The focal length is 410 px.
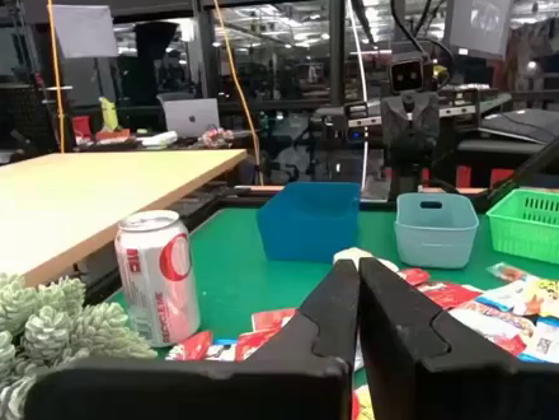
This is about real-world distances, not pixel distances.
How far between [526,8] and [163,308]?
361.3 centimetres

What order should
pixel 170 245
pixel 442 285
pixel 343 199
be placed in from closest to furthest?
pixel 170 245 < pixel 442 285 < pixel 343 199

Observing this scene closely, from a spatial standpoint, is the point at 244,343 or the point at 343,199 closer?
the point at 244,343

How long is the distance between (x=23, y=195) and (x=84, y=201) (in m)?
0.200

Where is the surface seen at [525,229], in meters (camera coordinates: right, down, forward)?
(0.314, 0.025, 0.505)

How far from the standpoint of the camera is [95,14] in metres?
3.241

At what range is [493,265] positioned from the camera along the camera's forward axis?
1.682ft

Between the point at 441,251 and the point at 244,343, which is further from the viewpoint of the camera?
the point at 441,251

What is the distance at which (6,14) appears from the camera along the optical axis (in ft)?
11.014

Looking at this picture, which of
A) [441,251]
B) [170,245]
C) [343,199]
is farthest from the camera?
[343,199]

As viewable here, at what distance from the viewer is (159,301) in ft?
1.250

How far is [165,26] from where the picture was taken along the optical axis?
10.780 ft

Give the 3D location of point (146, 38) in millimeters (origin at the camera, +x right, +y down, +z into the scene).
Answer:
(-1050, -1357, 3315)

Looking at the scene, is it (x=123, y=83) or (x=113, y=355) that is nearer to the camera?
(x=113, y=355)

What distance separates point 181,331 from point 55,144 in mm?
2385

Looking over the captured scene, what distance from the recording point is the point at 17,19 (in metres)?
3.139

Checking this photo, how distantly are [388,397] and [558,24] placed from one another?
376.2 centimetres

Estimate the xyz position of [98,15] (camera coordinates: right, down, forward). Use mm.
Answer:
(-1397, -1500, 3244)

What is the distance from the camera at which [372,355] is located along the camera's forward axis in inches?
3.30

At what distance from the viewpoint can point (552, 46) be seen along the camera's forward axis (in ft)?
9.668

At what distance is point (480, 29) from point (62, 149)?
87.56 inches

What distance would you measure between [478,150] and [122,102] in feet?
10.227

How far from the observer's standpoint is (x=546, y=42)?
2957 millimetres
